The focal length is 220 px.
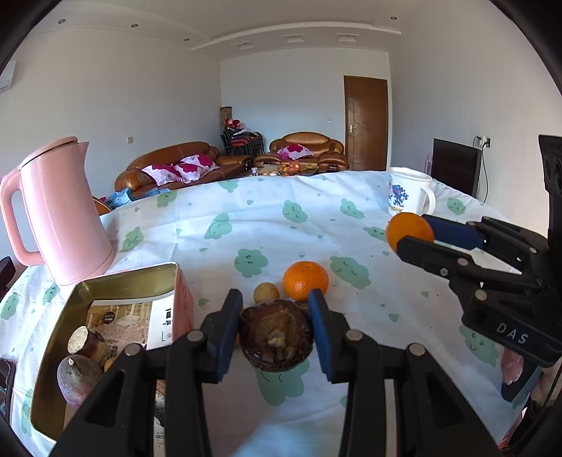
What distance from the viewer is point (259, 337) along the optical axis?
0.092 meters

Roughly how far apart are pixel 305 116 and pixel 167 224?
414.7 centimetres

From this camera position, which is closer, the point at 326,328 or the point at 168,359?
the point at 168,359

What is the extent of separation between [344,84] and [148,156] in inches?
142.97

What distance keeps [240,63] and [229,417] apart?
199.76 inches

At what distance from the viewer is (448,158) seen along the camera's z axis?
1.230m

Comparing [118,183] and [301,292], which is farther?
[118,183]

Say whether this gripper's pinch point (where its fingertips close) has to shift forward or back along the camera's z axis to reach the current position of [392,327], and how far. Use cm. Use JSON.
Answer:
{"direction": "forward", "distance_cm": 4.2}

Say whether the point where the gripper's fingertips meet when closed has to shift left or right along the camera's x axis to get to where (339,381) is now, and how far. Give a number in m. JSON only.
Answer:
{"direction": "right", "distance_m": 0.024}

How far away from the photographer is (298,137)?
3.500 metres

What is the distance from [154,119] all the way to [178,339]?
11.107 feet

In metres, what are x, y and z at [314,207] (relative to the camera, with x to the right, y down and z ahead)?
(0.080, -0.067, 0.424)

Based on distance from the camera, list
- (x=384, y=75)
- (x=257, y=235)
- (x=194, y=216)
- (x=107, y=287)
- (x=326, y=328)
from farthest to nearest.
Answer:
(x=384, y=75) → (x=194, y=216) → (x=257, y=235) → (x=107, y=287) → (x=326, y=328)

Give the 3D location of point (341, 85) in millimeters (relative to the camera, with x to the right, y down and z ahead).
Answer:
(1267, -2960, 3192)

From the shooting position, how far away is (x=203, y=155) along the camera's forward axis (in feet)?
9.616

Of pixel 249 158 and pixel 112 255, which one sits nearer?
pixel 112 255

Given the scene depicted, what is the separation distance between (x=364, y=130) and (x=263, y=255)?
4.253 meters

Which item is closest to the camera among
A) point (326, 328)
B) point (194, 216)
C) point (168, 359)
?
point (168, 359)

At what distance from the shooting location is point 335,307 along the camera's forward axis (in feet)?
0.672

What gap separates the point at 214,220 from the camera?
14.92 inches

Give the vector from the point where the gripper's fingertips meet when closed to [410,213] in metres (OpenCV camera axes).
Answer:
(0.100, -0.054, 0.004)

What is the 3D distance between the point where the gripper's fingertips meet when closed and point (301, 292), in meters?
0.076

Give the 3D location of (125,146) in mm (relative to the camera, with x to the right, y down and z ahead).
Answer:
(-1898, -1195, 2046)

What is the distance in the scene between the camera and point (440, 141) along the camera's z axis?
130.0 centimetres

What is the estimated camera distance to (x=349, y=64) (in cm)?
290.6

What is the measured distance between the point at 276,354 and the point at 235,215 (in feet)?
1.067

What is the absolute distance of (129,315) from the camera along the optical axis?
0.194m
